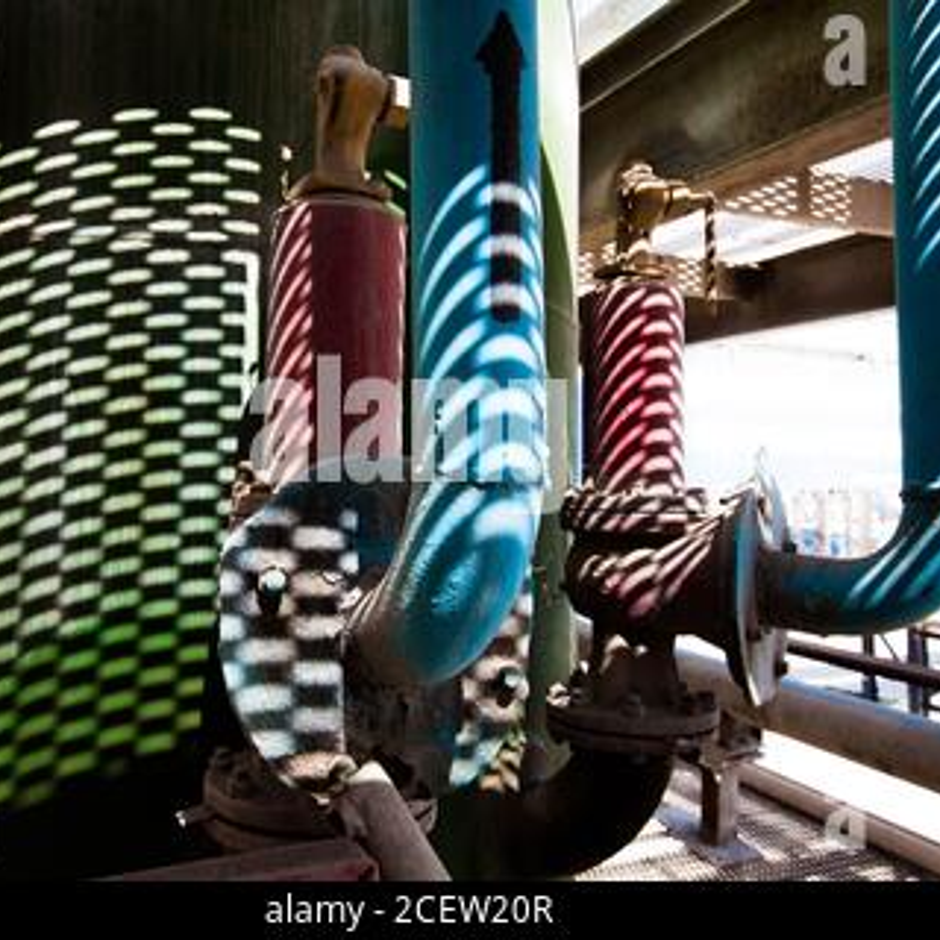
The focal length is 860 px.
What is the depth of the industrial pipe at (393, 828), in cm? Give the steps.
Opposite edges: (356, 766), (426, 881)
True size ≈ 16.8 cm
Size in pixels = √((426 - 356)² + (881 - 766)²) = 135 px
Distance = focal length · true size / size in pixels = 860 · 16.8 / 135 = 107.0 cm
